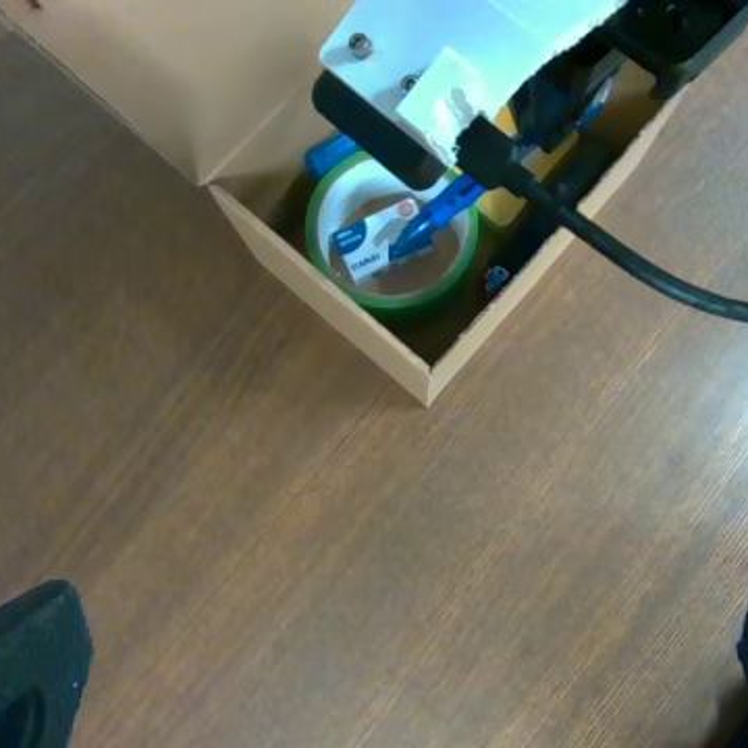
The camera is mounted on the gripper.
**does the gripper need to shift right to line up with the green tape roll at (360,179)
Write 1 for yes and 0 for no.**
0

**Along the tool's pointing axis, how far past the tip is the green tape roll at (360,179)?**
About 0.305 metres.

